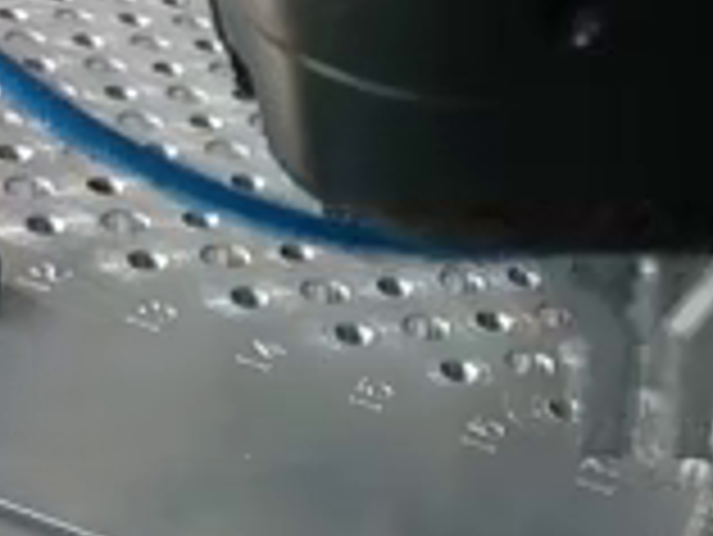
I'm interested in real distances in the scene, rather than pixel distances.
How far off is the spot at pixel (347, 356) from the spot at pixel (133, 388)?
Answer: 1.5 inches
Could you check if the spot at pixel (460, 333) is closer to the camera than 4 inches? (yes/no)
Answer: no
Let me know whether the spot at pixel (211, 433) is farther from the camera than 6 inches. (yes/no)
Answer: yes
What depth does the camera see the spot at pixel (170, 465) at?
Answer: 8.1 inches
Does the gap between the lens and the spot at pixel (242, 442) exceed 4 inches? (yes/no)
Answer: yes
